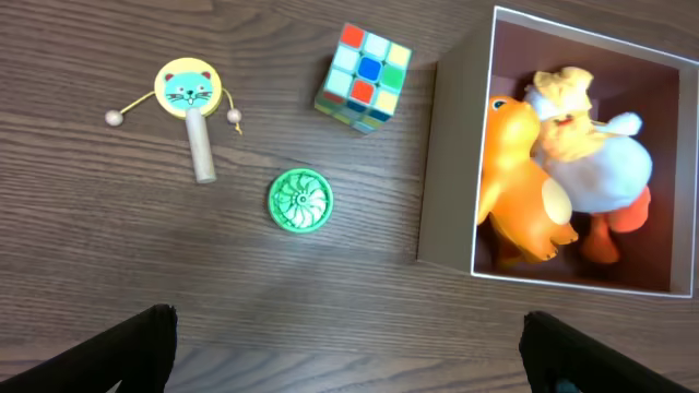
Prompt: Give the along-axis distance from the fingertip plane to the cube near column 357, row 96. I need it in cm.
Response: 19.7 cm.

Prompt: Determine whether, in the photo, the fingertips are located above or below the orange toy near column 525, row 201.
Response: Below.

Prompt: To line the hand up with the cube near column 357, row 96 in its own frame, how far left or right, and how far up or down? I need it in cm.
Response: Right by 0.5 cm, up by 2.4 cm.

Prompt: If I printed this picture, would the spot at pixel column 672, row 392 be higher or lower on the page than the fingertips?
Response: Lower.

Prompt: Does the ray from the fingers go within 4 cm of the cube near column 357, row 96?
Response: Yes.

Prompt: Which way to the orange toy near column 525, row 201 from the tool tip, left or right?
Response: Right.

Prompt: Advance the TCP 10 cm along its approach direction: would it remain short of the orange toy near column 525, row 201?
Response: Yes.

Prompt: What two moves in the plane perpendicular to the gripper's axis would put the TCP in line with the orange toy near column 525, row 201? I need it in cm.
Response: Right by 13.8 cm, down by 5.3 cm.

